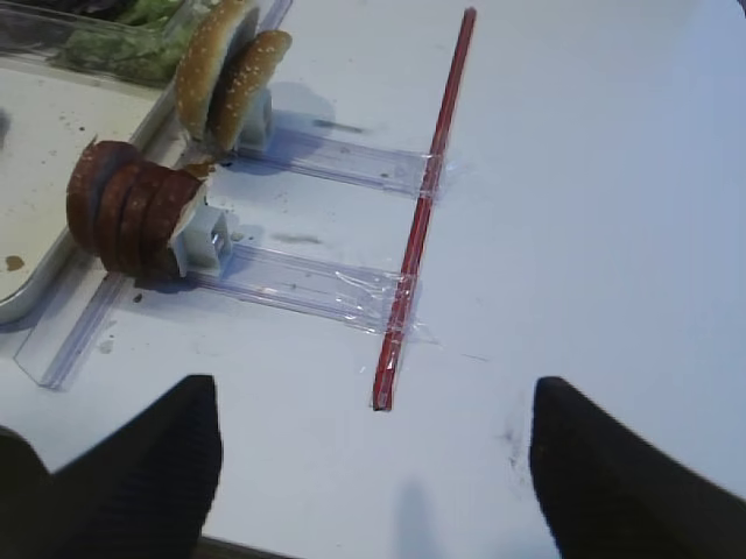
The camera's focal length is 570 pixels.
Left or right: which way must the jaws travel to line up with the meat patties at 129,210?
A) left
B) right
A
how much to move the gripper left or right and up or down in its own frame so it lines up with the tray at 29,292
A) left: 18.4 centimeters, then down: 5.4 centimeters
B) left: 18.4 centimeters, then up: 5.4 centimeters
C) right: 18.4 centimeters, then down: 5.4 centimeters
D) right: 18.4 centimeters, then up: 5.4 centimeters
A
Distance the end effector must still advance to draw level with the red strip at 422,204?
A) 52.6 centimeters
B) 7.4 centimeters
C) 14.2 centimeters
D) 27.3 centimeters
D
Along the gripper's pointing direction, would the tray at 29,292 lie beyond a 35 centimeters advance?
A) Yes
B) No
B
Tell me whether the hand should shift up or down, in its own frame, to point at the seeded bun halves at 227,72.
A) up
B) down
A
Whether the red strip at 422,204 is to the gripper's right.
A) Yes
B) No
A
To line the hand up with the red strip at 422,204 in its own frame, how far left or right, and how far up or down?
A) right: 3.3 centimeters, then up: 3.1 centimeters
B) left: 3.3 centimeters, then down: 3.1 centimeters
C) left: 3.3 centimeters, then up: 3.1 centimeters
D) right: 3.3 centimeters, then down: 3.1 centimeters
D
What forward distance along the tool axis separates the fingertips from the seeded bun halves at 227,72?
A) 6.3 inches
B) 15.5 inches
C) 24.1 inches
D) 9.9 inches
D
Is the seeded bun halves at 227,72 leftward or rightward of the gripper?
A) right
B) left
B
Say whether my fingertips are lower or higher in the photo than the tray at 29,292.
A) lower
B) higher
A
